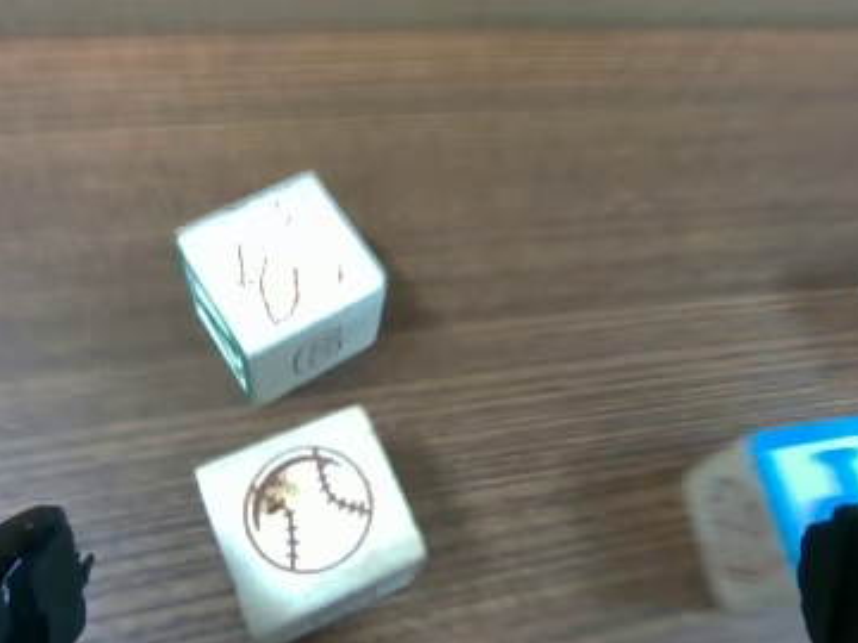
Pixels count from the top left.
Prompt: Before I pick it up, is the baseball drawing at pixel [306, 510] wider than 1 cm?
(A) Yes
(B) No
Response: A

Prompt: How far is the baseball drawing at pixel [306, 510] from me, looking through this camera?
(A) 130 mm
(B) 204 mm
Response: A

